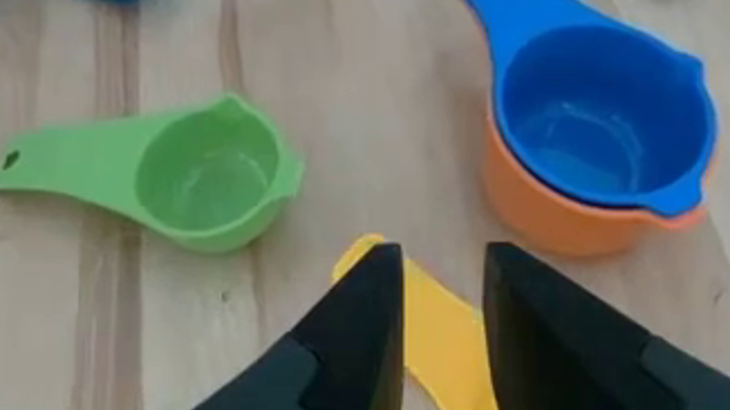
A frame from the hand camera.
The distance between the lens and pixel (75, 381) is 0.27 metres.
The camera sees pixel (350, 218) at a depth of 0.30 metres.
Looking through the camera, pixel (607, 162) is about 0.30 metres away.
The distance from the camera to pixel (410, 269) is 0.28 metres.
The distance from pixel (410, 269) to pixel (75, 381) is 0.13 metres.
The estimated depth of pixel (478, 337) from the camera is 0.27 metres.
